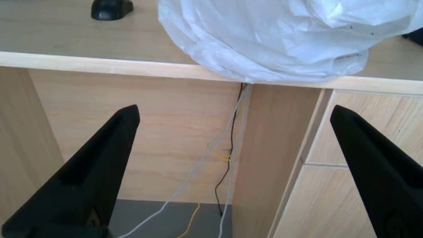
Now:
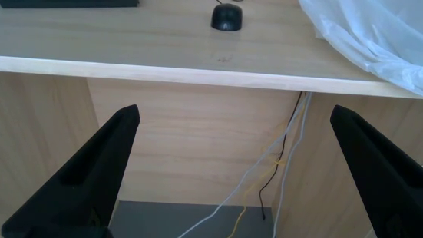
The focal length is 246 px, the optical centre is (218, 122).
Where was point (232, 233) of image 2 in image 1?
[187, 230]
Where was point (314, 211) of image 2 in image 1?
[248, 206]
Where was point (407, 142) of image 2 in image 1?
[291, 132]
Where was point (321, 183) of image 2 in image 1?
[252, 178]
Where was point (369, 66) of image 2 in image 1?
[184, 48]
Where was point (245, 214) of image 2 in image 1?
[199, 211]
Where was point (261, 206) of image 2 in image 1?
[217, 203]
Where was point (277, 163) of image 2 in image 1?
[227, 159]
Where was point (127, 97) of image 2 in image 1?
[71, 91]
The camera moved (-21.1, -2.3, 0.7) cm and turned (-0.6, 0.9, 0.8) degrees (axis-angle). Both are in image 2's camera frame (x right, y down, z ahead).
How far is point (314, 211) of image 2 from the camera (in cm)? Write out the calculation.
Same point in image 1: (248, 206)
Lens distortion: small
With the camera's turn undone = (248, 206) rotated by (0.6, -0.9, -0.8) degrees = (245, 203)
Shift in x = 245 - 314 = -69 px
Pixels from centre = 245 - 218 = 27 px
Depth = (focal length * move right - pixels from centre * move ahead) / shift = (246 * (-21.1) - 27 * 0.7) / (-69) = (-5190.6 - 18.9) / (-69) = -5209.5 / (-69) = 75.5 cm
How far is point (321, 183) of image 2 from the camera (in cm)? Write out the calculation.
Same point in image 1: (252, 178)
Lens distortion: small
With the camera's turn undone = (252, 178) rotated by (0.6, -0.9, -0.8) degrees = (249, 175)
Shift in x = 249 - 321 = -72 px
Pixels from centre = 249 - 218 = 31 px
Depth = (focal length * move right - pixels from centre * move ahead) / shift = (246 * (-21.1) - 31 * 0.7) / (-72) = (-5190.6 - 21.7) / (-72) = -5212.3 / (-72) = 72.4 cm
